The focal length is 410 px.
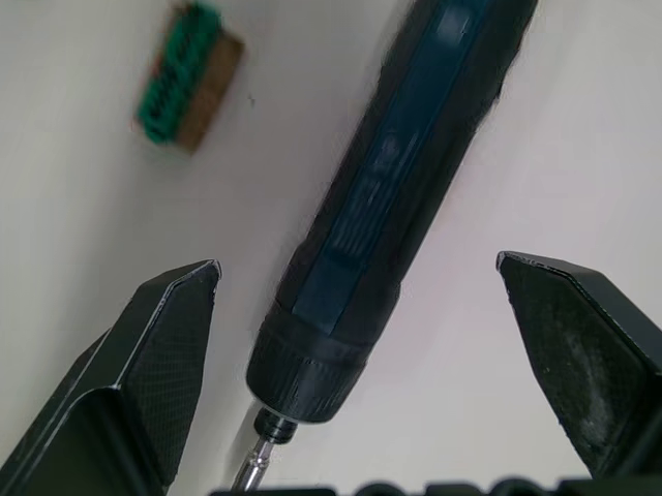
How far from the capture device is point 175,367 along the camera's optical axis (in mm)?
74

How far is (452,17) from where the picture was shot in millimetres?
113

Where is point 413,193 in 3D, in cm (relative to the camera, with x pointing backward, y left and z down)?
(-11.7, -2.4, -1.5)

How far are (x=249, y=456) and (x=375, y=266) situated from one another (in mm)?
77

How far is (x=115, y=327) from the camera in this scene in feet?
0.225

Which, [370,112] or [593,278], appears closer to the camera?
[593,278]

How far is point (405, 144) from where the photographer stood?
0.115 m

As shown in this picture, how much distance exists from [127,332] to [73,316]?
0.102 metres

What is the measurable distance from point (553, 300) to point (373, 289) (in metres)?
0.052

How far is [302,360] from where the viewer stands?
0.392 feet

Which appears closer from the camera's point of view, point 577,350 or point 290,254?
point 577,350

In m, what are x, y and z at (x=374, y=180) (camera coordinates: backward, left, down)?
(-0.116, -0.013, -0.018)

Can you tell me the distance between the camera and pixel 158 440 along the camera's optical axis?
0.067 metres

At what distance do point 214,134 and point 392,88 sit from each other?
0.062 meters

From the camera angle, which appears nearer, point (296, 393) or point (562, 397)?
point (562, 397)

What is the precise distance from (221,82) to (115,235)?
2.54 inches

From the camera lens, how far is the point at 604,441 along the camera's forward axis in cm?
6.7

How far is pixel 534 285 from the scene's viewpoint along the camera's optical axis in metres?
0.087

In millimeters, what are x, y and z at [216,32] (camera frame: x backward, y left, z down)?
(-128, 36, -68)

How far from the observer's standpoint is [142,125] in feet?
0.426

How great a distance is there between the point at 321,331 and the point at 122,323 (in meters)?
0.061
